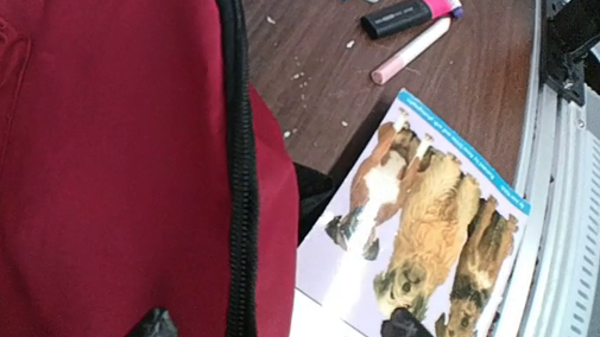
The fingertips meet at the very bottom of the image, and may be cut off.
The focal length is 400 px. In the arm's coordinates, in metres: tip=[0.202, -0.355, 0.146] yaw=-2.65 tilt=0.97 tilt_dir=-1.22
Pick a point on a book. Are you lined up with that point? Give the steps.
Book: pixel (420, 231)
Spot straight below the gripper: (265, 330)
Offset right in the picture ≈ 0.118 m
Offset up in the picture ≈ 0.061 m
Picture right, in the arm's axes = (cos(yaw), sin(yaw)) = (cos(-2.65), sin(-2.65)) = (-0.882, -0.472)
Picture up, in the arm's axes = (-sin(yaw), cos(yaw)) = (0.472, -0.882)
Move = offset right × picture right + offset up × picture up = 0.118 × (-0.882, -0.472) + 0.061 × (0.472, -0.882) = (-0.075, -0.109) m
Goal = tip + move = (0.202, -0.355) + (-0.075, -0.109) = (0.127, -0.464) m
Distance to move = √((-0.075)² + (-0.109)²) = 0.132 m
Lined up (within 0.02 m)? 0.132 ≥ 0.02, so no
